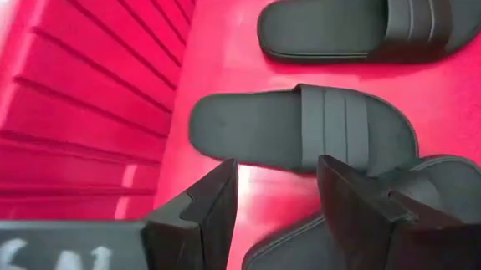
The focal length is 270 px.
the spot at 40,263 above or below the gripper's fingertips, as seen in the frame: Below.
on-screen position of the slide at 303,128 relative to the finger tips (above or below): Above.
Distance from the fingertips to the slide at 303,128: 14.6cm.
